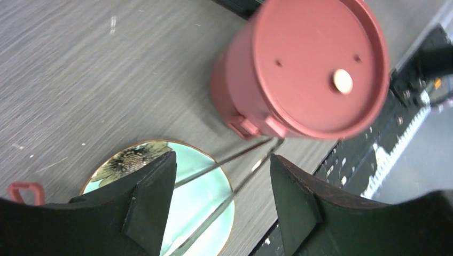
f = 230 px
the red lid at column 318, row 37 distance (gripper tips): 14.8 centimeters
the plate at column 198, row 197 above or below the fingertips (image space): below
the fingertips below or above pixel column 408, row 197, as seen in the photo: above
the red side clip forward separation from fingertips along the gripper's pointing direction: 2.9 centimeters
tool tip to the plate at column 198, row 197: 18.6 centimeters
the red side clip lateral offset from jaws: left: 22.2 centimeters
